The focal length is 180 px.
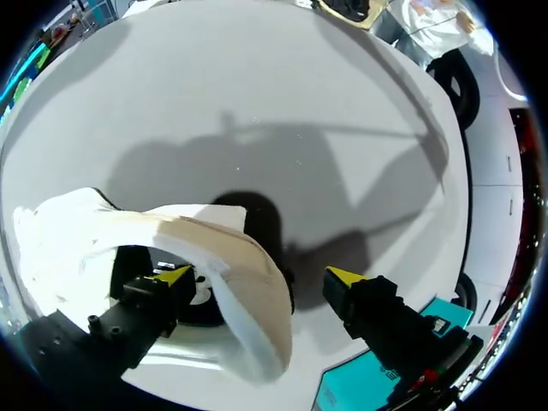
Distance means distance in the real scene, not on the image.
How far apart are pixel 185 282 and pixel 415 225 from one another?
12.05 inches

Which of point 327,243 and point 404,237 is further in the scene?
point 404,237

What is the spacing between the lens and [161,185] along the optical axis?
5.29 inches

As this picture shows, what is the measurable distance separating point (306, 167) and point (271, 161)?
0.03 m

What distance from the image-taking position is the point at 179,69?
130 mm

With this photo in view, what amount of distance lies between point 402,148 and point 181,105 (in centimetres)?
28.5

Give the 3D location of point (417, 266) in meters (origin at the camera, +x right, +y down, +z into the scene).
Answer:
(0.262, 0.108, 0.224)

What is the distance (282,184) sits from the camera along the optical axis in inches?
6.29

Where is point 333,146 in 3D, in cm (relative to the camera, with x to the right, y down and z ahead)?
(6.7, -6.0, 17.2)

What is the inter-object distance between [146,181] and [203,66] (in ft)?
0.42

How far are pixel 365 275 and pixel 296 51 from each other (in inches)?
11.29

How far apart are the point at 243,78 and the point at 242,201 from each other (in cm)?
12.3

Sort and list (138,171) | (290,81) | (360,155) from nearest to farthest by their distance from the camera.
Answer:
1. (138,171)
2. (290,81)
3. (360,155)

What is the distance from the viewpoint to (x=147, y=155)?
0.13 meters

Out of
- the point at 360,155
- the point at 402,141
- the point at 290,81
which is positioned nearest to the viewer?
the point at 290,81

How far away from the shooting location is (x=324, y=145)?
6.65 inches

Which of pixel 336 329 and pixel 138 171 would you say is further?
pixel 336 329

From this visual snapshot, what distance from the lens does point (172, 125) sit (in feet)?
0.44

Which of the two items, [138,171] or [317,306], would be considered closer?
[138,171]

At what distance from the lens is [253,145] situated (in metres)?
0.15

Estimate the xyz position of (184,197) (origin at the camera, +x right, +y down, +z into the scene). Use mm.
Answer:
(-70, -6, 140)

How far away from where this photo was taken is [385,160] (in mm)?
192

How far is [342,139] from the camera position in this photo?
0.17 m
